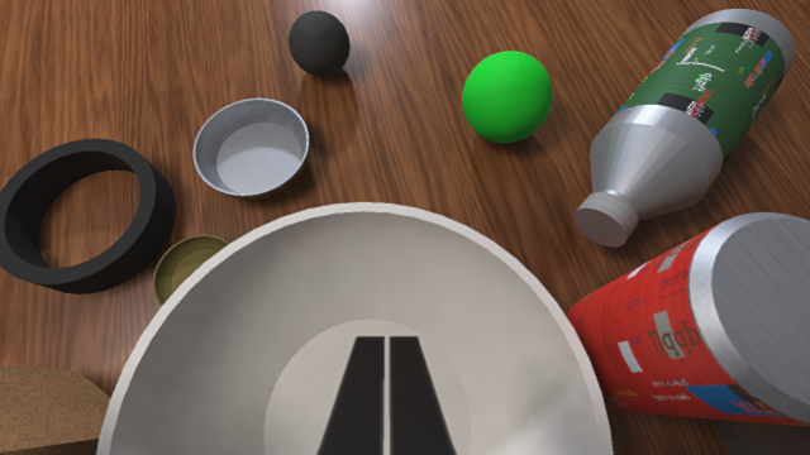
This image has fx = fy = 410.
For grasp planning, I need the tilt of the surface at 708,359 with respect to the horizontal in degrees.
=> 89
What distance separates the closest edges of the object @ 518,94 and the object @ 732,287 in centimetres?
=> 10
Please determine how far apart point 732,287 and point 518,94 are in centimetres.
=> 15
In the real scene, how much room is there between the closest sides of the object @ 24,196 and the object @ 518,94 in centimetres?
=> 20
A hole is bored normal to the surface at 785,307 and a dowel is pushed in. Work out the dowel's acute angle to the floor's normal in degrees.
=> 0
